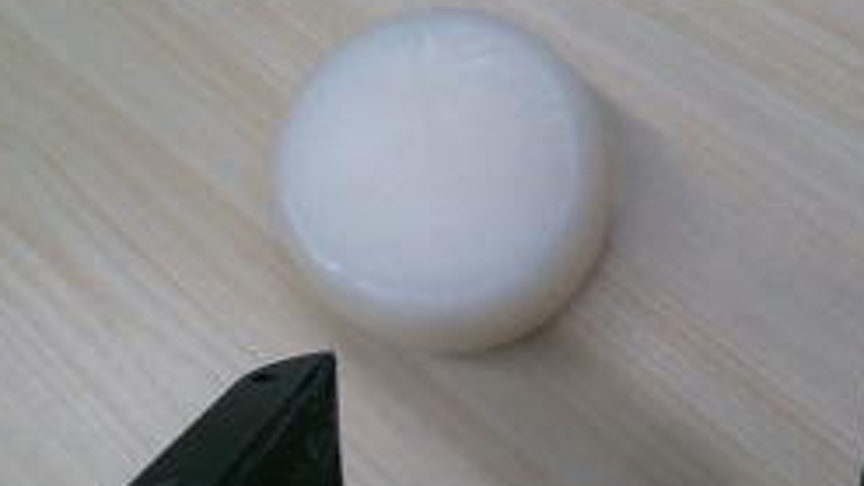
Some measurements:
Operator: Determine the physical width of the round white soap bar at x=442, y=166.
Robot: Measured across, the round white soap bar at x=442, y=166 comes to 6.0 centimeters.
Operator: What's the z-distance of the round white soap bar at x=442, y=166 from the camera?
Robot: The distance from the camera to the round white soap bar at x=442, y=166 is 13.9 centimeters.
